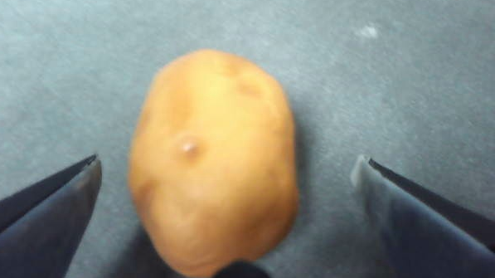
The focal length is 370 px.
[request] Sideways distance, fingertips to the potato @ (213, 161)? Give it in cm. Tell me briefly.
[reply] The TCP must translate sideways to align with the potato @ (213, 161), by 0.7 cm left.
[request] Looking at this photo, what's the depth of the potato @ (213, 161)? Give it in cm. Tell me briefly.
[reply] The potato @ (213, 161) has a depth from the camera of 11.7 cm.
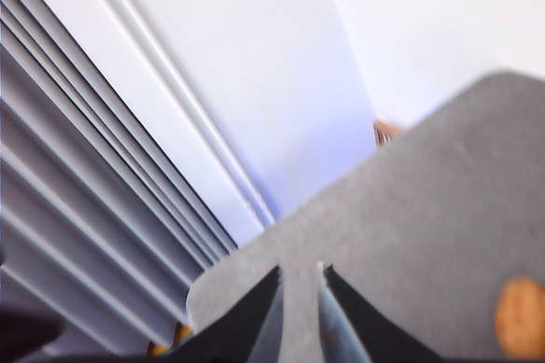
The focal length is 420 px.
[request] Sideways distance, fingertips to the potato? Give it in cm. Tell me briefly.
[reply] The TCP must translate sideways to align with the potato, by 24.0 cm right.
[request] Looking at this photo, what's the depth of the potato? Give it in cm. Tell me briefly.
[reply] The potato has a depth from the camera of 45.7 cm.
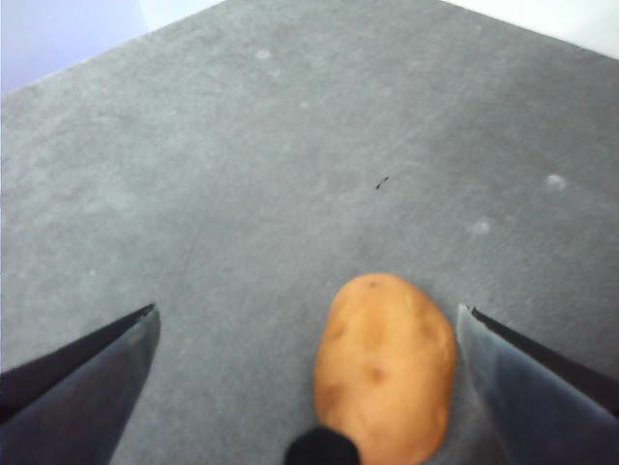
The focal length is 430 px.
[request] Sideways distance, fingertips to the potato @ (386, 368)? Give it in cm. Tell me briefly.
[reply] The TCP must translate sideways to align with the potato @ (386, 368), by 2.9 cm right.
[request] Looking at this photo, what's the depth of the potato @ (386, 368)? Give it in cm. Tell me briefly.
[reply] The potato @ (386, 368) has a depth from the camera of 18.1 cm.
